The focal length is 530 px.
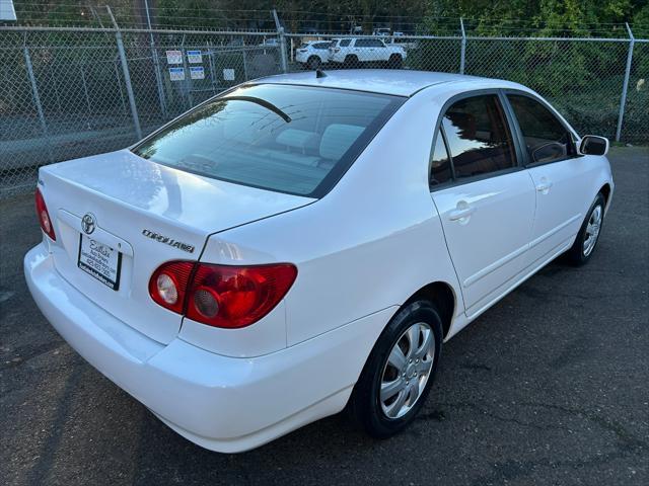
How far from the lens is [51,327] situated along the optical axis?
11.5ft

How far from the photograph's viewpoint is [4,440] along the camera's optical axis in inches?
98.5

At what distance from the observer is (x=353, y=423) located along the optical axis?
2.40 m

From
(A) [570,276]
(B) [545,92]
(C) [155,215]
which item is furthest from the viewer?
(B) [545,92]

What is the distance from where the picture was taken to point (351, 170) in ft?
7.31

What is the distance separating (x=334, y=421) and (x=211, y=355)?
1.01m

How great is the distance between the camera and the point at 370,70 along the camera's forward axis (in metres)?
3.45

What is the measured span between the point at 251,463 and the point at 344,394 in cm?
58

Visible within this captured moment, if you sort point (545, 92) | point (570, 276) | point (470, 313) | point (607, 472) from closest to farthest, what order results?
point (607, 472)
point (470, 313)
point (570, 276)
point (545, 92)

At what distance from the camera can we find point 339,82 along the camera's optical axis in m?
2.96

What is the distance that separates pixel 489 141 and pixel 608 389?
1.53 metres

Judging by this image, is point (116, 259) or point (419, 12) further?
point (419, 12)

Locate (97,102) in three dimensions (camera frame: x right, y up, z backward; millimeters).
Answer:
(-5739, 3556, -13539)

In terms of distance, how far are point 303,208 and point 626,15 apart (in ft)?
46.9

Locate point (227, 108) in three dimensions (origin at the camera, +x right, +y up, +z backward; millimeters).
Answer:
(-550, 763, -3035)

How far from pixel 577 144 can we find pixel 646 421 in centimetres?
206

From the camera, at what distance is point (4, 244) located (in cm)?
507

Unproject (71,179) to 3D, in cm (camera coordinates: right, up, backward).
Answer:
(-115, 29, -242)

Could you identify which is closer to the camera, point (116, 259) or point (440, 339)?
point (116, 259)

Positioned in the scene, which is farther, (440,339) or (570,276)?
(570,276)

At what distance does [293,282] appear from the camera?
6.09 ft

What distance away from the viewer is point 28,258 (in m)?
2.78

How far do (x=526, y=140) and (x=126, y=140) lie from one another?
26.4 feet
